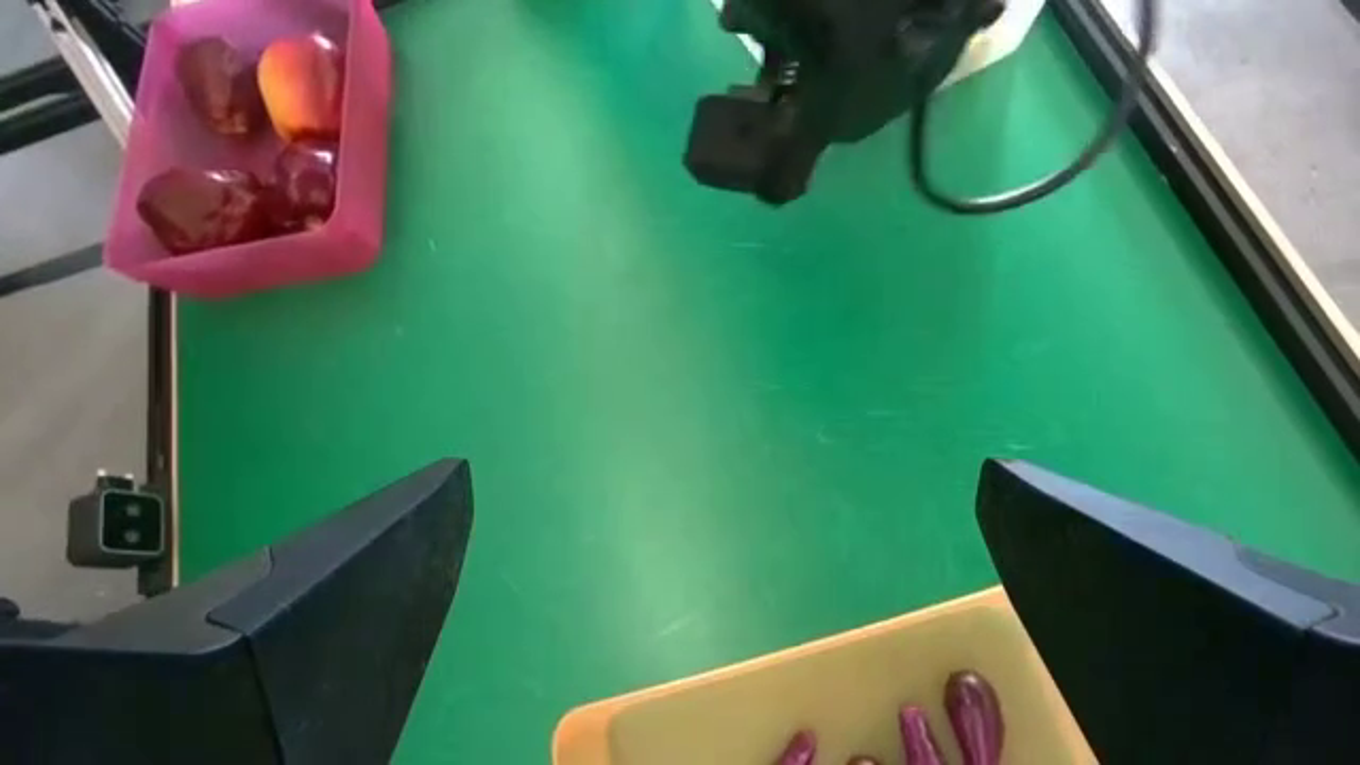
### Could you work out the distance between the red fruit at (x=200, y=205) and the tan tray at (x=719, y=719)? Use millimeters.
About 514 mm

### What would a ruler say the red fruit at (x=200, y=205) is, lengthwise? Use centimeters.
About 8.5 cm

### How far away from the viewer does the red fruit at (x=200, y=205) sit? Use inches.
About 20.1 in

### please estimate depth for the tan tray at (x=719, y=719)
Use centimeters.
About 38.7 cm

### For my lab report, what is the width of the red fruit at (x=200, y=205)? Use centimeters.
About 6.0 cm

